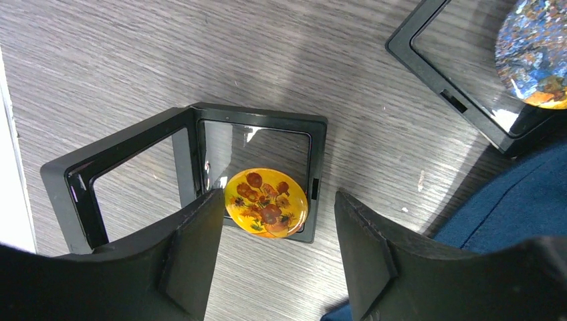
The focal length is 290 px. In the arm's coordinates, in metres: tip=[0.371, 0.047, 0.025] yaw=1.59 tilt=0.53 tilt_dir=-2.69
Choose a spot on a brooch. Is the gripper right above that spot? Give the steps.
Brooch: pixel (266, 211)
Where the gripper would land: (277, 196)
Offset right in the picture ≈ -0.004 m
Offset up in the picture ≈ -0.006 m
Picture right, in the arm's axes = (cos(yaw), sin(yaw)) = (cos(1.59), sin(1.59)) = (-0.019, 1.000)
Picture up, in the arm's axes = (-sin(yaw), cos(yaw)) = (-1.000, -0.019)
Move = offset right × picture right + offset up × picture up = -0.004 × (-0.019, 1.000) + (-0.006) × (-1.000, -0.019) = (0.006, -0.004) m
Target = tip + move = (0.371, 0.047) + (0.006, -0.004) = (0.377, 0.043) m
Distance to move = √(0.006² + (-0.004)²) = 0.007 m
Lined up (within 0.02 m)? 0.007 < 0.02, so yes
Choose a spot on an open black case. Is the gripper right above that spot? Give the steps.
Open black case: pixel (134, 174)
Where the gripper would land: (277, 196)
Offset right in the picture ≈ -0.095 m
Offset up in the picture ≈ -0.003 m
Picture right, in the arm's axes = (cos(yaw), sin(yaw)) = (cos(1.59), sin(1.59)) = (-0.019, 1.000)
Picture up, in the arm's axes = (-sin(yaw), cos(yaw)) = (-1.000, -0.019)
Move = offset right × picture right + offset up × picture up = -0.095 × (-0.019, 1.000) + (-0.003) × (-1.000, -0.019) = (0.005, -0.095) m
Target = tip + move = (0.371, 0.047) + (0.005, -0.095) = (0.376, -0.048) m
Distance to move = √(0.005² + (-0.095)²) = 0.095 m
Lined up (within 0.02 m)? 0.095 ≥ 0.02, so no
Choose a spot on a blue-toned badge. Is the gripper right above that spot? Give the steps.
Blue-toned badge: pixel (535, 50)
Where the gripper would land: (277, 196)
Offset right in the picture ≈ 0.090 m
Offset up in the picture ≈ 0.071 m
Picture right, in the arm's axes = (cos(yaw), sin(yaw)) = (cos(1.59), sin(1.59)) = (-0.019, 1.000)
Picture up, in the arm's axes = (-sin(yaw), cos(yaw)) = (-1.000, -0.019)
Move = offset right × picture right + offset up × picture up = 0.090 × (-0.019, 1.000) + 0.071 × (-1.000, -0.019) = (-0.073, 0.089) m
Target = tip + move = (0.371, 0.047) + (-0.073, 0.089) = (0.298, 0.136) m
Distance to move = √((-0.073)² + 0.089²) = 0.115 m
Lined up (within 0.02 m)? 0.115 ≥ 0.02, so no
